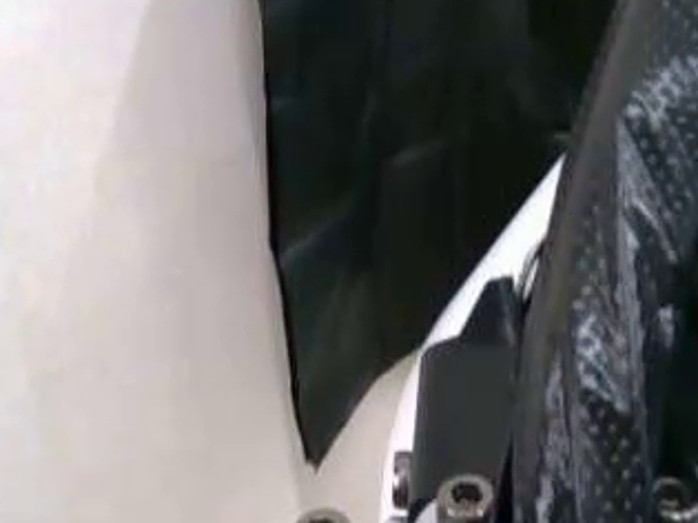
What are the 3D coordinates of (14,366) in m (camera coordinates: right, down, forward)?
(-0.185, 0.046, 0.434)

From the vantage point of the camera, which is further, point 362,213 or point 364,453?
point 364,453

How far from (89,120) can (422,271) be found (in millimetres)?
204

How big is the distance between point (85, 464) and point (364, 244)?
0.670 feet

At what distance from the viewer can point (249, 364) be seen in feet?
1.588

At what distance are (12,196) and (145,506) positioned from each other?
178mm

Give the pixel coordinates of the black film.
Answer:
(612, 322)

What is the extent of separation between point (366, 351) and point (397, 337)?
0.030 metres

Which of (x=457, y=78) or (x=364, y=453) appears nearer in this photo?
(x=457, y=78)

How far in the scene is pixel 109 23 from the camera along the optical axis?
388mm

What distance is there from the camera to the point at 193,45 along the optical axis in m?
0.403

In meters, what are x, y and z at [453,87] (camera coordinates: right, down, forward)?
(0.064, -0.077, 0.428)

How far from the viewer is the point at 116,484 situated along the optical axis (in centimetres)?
48.1

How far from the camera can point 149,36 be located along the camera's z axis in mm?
396

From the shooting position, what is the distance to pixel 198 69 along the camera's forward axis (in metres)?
0.408

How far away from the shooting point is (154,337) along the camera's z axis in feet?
1.489

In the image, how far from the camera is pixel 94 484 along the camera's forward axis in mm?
476

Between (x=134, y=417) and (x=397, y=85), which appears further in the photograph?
(x=134, y=417)
